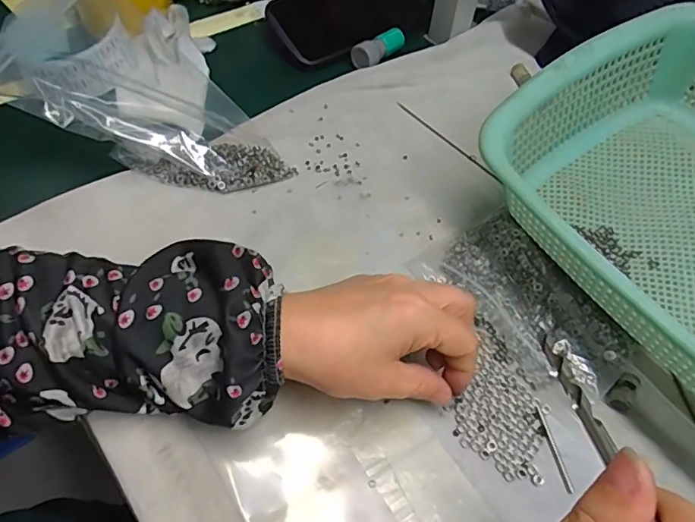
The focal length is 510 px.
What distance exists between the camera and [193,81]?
46.4 centimetres

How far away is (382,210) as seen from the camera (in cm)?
38.7

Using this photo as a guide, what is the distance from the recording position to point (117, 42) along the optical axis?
1.371ft

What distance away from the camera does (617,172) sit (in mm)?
389

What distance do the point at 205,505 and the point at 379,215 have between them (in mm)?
225

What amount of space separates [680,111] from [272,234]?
335 mm

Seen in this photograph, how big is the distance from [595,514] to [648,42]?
342 millimetres

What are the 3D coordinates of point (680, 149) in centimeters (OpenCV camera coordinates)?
(25.6, -8.6, 38.9)

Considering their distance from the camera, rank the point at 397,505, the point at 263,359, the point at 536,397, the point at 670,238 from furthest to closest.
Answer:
the point at 670,238 → the point at 536,397 → the point at 397,505 → the point at 263,359

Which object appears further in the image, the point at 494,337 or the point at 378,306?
the point at 494,337

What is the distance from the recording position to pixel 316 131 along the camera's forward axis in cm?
43.4

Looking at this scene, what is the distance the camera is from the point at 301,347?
0.240 meters

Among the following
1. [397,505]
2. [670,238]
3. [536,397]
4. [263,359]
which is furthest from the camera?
[670,238]

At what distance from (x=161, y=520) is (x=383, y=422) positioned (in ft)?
0.416

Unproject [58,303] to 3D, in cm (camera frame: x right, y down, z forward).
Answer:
(-13.8, 2.0, 24.1)

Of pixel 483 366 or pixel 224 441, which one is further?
pixel 483 366

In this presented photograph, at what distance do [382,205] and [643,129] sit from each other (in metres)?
0.216

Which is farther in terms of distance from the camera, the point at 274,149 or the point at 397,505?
the point at 274,149

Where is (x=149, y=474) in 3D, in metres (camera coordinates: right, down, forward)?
(-0.104, 0.112, 0.266)

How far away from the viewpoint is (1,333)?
9.39 inches

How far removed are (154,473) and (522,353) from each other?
228 millimetres

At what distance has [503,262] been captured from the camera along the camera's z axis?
1.171ft

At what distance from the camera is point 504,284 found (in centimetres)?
35.0
